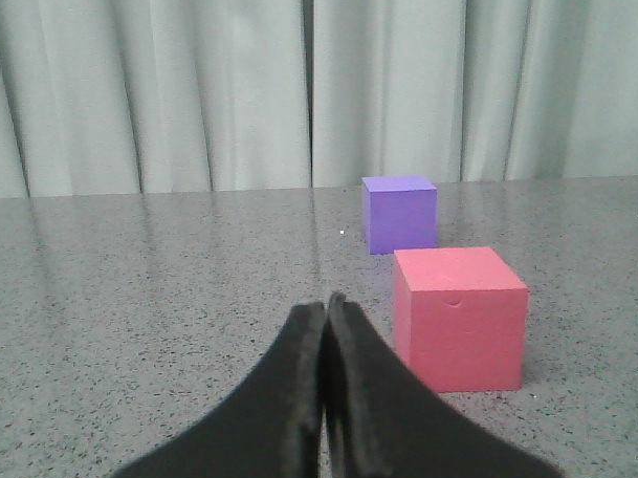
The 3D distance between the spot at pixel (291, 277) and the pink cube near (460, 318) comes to one hundred ninety-one millimetres.
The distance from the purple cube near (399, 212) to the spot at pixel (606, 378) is two hundred twenty millimetres.
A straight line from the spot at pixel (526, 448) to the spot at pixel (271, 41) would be five hundred sixty-seven millimetres long.
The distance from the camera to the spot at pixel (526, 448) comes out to two hundred forty millimetres.
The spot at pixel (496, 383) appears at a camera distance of two hundred seventy-seven millimetres.
